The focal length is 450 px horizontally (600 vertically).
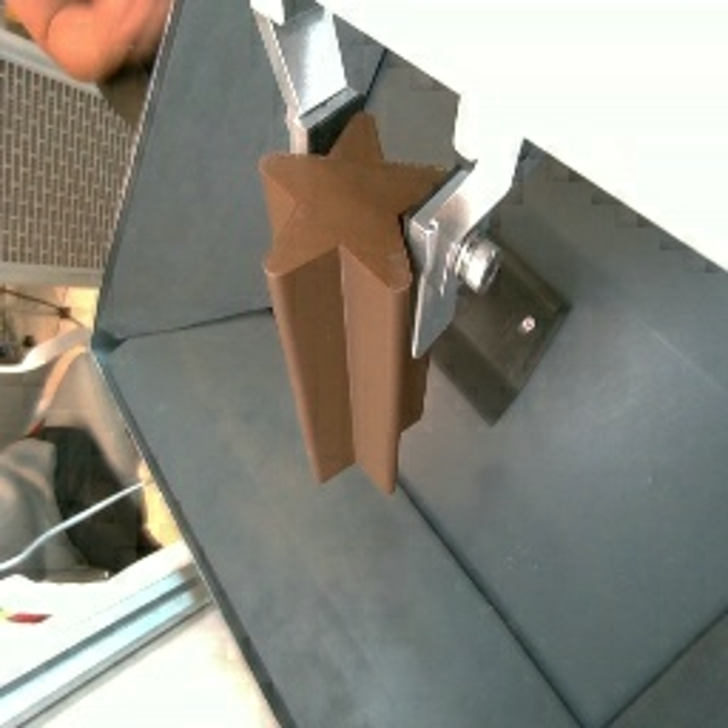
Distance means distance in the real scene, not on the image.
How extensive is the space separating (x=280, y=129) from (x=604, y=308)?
1.213 ft

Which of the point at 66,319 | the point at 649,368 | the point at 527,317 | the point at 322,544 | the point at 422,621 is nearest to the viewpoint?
the point at 649,368

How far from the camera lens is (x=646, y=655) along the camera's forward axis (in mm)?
386

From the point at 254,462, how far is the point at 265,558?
0.086 metres

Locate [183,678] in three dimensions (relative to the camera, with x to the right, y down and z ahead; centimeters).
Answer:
(-19.0, 26.0, 48.5)

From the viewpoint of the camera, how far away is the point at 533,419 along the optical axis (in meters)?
0.429

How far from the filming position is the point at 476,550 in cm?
46.7

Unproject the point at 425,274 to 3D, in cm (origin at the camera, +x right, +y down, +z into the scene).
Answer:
(1.7, -1.6, 10.8)

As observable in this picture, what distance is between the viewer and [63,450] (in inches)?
45.94

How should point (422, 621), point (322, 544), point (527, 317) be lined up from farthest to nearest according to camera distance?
point (322, 544) > point (422, 621) > point (527, 317)

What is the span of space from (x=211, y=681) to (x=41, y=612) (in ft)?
0.608

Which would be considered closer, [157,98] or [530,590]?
[530,590]

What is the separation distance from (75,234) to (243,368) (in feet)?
5.033

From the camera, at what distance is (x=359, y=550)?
0.477 meters

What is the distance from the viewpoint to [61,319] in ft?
7.739

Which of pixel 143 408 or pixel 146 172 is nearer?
pixel 146 172

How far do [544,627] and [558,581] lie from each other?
0.039 meters

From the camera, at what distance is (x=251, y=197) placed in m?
0.539

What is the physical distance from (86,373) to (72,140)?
73.1 cm

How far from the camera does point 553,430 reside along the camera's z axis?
419mm

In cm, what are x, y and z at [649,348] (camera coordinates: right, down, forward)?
(25.0, -1.0, 37.4)

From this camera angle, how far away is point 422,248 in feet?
0.343

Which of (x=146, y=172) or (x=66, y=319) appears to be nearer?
(x=146, y=172)
